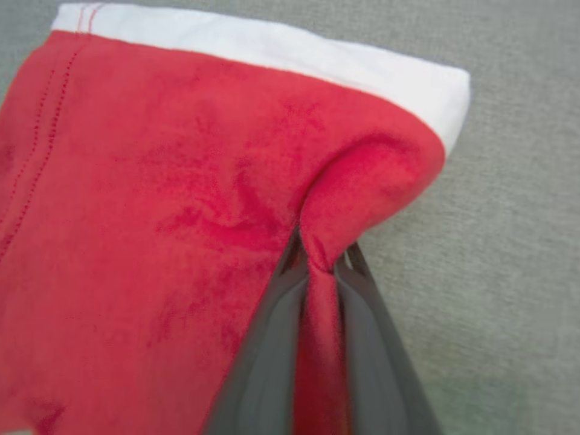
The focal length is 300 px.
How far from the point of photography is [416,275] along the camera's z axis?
4.63 inches

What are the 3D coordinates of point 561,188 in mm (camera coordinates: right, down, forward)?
(121, -13, 116)

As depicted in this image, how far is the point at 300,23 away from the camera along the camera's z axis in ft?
0.528

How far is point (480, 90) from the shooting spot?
0.439 feet

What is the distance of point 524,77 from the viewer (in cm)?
13.3

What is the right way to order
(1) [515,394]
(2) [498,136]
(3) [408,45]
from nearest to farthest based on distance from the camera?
1. (1) [515,394]
2. (2) [498,136]
3. (3) [408,45]

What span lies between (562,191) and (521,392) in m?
0.087

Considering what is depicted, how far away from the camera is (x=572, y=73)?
0.426 feet

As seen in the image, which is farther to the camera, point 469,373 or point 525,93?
point 525,93

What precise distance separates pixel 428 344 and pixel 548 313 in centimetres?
5.1

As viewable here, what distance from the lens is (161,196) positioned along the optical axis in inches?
4.99

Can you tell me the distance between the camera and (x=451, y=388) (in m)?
0.107

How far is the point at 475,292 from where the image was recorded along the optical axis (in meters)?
0.112

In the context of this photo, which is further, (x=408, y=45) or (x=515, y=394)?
(x=408, y=45)

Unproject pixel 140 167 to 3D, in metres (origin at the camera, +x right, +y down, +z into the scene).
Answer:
(-0.063, -0.022, 0.132)

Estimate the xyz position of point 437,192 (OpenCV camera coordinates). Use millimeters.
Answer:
(65, -11, 124)

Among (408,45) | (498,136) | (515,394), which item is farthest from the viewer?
(408,45)

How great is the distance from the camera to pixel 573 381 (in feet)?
0.327

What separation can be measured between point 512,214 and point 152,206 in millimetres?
151

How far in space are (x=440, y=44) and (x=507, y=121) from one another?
0.055 meters

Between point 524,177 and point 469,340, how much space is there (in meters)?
0.076

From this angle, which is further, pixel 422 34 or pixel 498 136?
pixel 422 34

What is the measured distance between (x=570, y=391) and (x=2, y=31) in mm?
364
